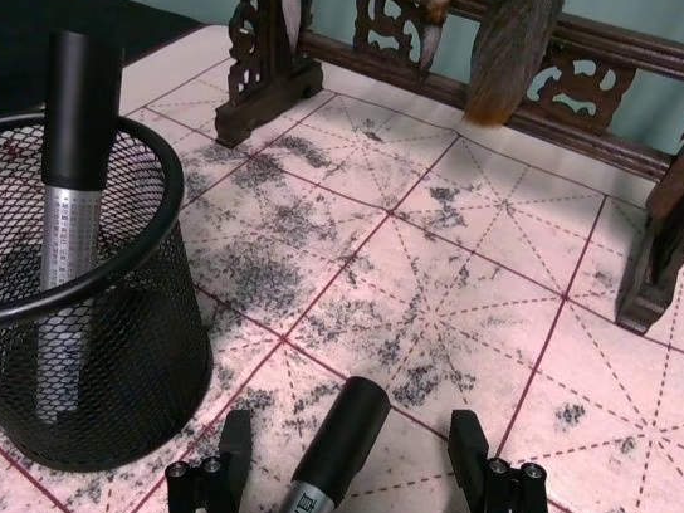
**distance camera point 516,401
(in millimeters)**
204 mm.

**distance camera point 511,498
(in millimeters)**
131 mm.

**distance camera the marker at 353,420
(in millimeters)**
179 mm.

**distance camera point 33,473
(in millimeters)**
172 mm.

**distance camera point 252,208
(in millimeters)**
276 mm.

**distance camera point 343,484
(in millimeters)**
168 mm.

